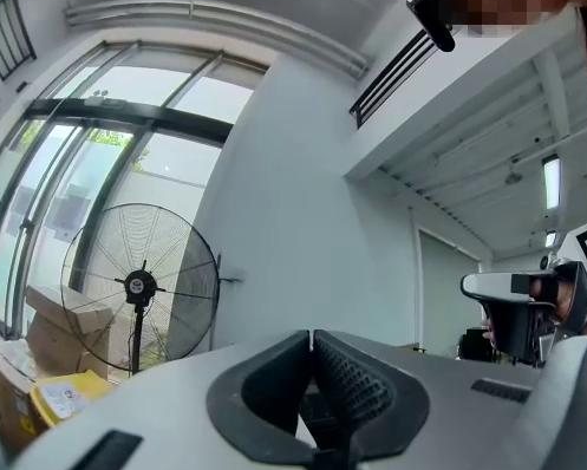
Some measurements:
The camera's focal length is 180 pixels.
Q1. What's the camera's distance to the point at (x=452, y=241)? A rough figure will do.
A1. 288 cm

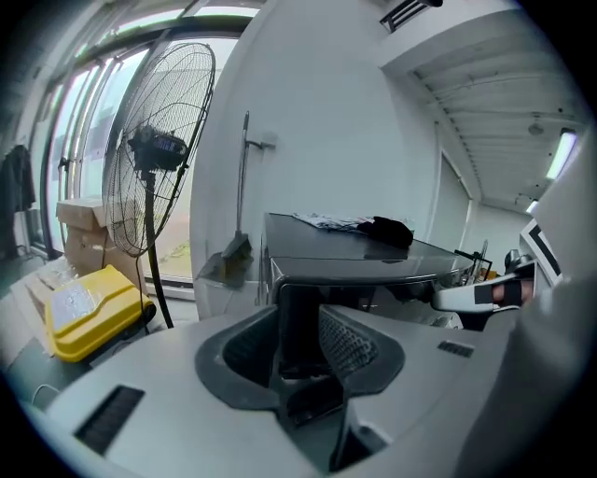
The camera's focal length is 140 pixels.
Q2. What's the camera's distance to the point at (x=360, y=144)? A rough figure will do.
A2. 91 cm

